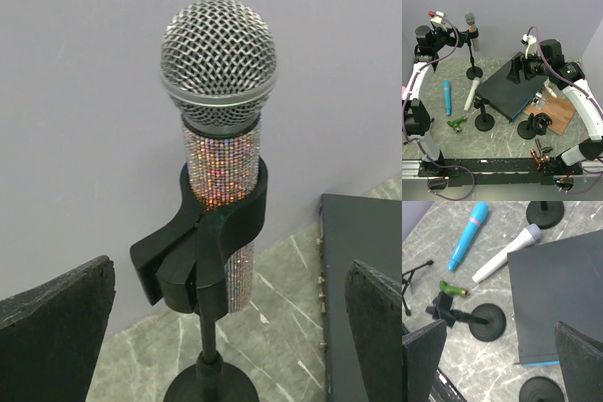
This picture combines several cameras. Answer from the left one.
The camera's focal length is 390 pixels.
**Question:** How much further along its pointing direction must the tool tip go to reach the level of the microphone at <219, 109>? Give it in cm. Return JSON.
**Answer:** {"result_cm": 6}

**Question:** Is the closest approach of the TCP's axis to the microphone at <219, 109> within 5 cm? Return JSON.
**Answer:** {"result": true}

